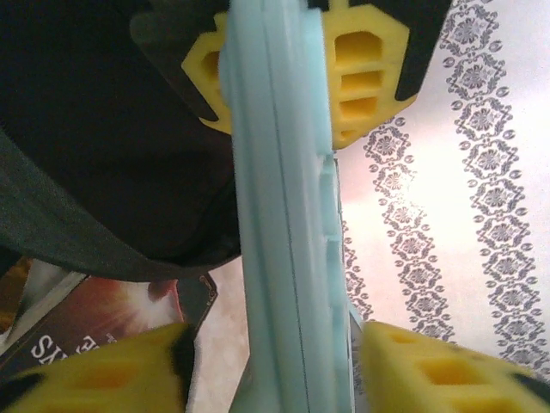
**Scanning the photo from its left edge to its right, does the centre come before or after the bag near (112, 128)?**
after

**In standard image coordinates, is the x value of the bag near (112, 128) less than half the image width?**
yes

